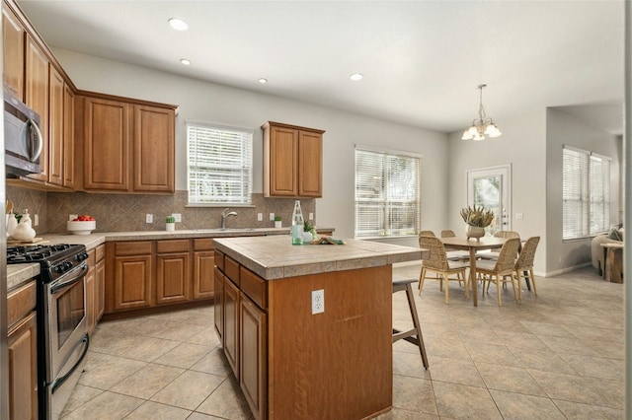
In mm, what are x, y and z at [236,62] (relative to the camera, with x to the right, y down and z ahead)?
(-996, -1850, 3797)

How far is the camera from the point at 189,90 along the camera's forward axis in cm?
423

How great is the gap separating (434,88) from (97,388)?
203 inches

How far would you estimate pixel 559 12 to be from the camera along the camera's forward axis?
9.20 ft

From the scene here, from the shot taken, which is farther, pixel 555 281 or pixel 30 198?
pixel 555 281

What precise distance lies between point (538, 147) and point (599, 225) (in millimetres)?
3338

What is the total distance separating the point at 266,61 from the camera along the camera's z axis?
3.78 meters

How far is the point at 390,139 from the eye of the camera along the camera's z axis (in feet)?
20.7

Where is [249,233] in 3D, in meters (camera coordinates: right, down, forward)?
(-0.87, 0.30, 3.96)

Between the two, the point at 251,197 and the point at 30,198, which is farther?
the point at 251,197

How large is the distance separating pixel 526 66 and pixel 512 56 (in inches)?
17.4

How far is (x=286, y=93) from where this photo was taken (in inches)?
188

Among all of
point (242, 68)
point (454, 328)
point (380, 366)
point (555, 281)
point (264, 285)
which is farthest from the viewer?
point (555, 281)

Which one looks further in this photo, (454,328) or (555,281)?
(555,281)

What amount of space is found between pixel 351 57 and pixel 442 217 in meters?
4.72

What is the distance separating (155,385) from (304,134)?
12.0 ft

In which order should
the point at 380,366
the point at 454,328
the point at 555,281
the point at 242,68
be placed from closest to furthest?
the point at 380,366 < the point at 454,328 < the point at 242,68 < the point at 555,281

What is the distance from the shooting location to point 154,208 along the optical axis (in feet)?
13.1

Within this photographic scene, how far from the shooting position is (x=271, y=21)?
9.73ft

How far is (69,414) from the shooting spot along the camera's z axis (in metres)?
1.83

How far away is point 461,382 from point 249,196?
3.52 m

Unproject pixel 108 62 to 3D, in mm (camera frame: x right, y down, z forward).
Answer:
(-2566, -1823, 3740)

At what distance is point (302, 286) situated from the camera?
1.53m
